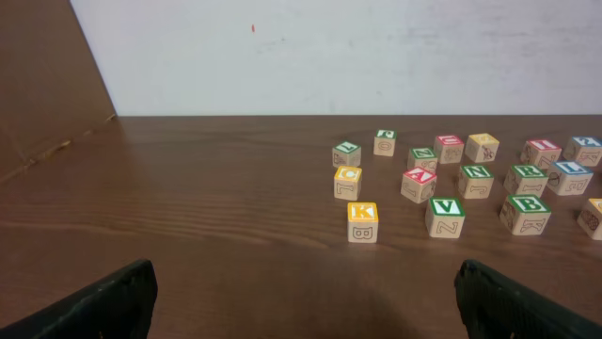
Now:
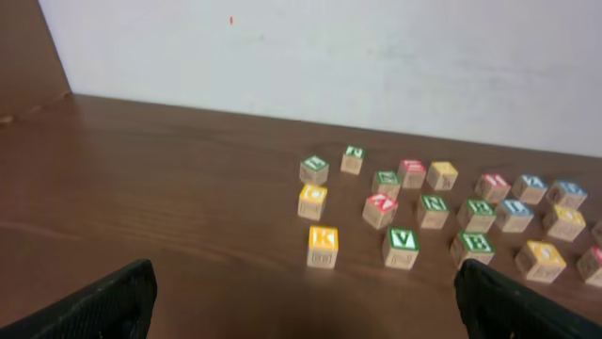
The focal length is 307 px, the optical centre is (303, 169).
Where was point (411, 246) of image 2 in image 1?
[456, 212]
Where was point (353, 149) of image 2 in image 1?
[384, 131]
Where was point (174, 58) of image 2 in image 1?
[203, 71]
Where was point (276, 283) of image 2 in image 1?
[318, 260]
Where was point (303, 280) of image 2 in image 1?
[345, 255]
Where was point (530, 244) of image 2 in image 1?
[592, 201]
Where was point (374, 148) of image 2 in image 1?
[406, 131]
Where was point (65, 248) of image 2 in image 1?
[119, 242]
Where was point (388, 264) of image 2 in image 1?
[433, 234]
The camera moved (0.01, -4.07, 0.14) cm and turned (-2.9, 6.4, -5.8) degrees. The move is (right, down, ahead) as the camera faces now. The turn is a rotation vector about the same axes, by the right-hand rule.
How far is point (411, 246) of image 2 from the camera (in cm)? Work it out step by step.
Same point in image 1: (456, 212)
Lens distortion: small
With the camera's turn undone = (456, 212) rotated by (2.9, -6.4, 5.8) degrees = (410, 207)
Disparity in y = 207 - 246 = -39 px
Pixels from centre = 207 - 169 = 38 px
Depth = (focal length * move down - pixels from centre * move ahead) / disparity = (307 * (-4.07) - 38 * 0.14) / (-39) = (-1249.49 - 5.32) / (-39) = -1254.81 / (-39) = 32.2 cm
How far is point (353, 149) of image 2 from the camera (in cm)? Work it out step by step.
Same point in image 1: (384, 131)
Lens distortion: small
With the camera's turn undone = (384, 131) rotated by (2.9, -6.4, 5.8) degrees = (353, 123)
Disparity in y = 123 - 149 = -26 px
Pixels from centre = 123 - 169 = -46 px
Depth = (focal length * move down - pixels from centre * move ahead) / disparity = (307 * (-4.07) - (-46) * 0.14) / (-26) = (-1249.49 - (-6.44)) / (-26) = -1243.05 / (-26) = 47.8 cm
